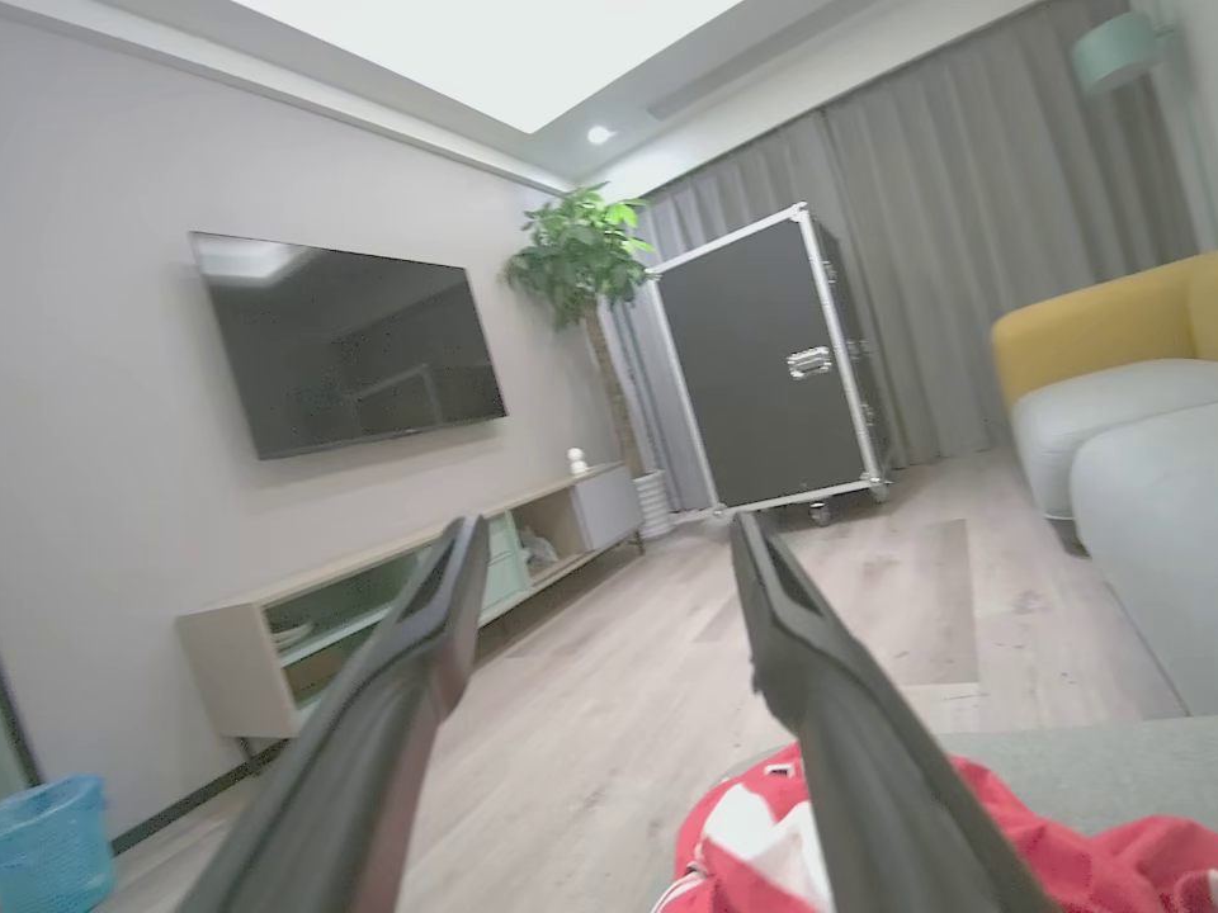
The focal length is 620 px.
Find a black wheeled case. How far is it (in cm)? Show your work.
Position in the image: (769, 368)
Endpoints: (682, 396), (856, 346)
Span in the image = sqrt((856 - 682)^2 + (396 - 346)^2) = 181 px
Physical span: about 75.2 cm
Distance from the camera = focal length * physical span / span in the image = 620 * 75.2 / 181 = 257.6 cm
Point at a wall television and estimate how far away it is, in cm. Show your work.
Position in the image: (350, 344)
Endpoints: (335, 250), (370, 442)
Span in the image = sqrt((370 - 335)^2 + (442 - 250)^2) = 195 px
Physical span: about 73.1 cm
Distance from the camera = focal length * physical span / span in the image = 620 * 73.1 / 195 = 232.4 cm
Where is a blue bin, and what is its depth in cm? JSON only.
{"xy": [41, 843], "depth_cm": 120.3}
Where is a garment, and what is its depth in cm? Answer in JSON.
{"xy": [1062, 848], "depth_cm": 22.8}
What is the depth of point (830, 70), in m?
3.253
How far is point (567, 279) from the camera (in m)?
3.301
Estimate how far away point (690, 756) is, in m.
1.248
